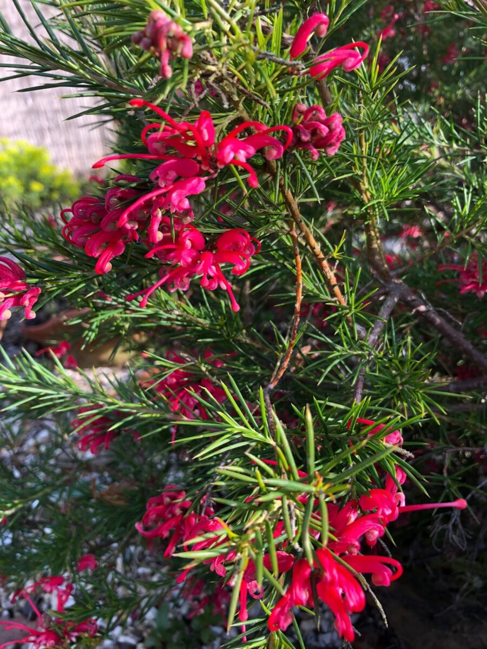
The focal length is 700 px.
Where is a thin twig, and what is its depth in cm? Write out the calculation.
Location: (296, 316)
Endpoints: (272, 389), (293, 224)
Size in the image = √((293 - 272)² + (389 - 224)²) = 166 px
Real size ≈ 6.0 cm
Distance = focal length × real size / size in the image = 700 × 6.0 / 166 = 25.3 cm
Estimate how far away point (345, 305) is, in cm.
27.8
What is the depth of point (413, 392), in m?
0.267
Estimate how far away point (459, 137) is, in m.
0.333
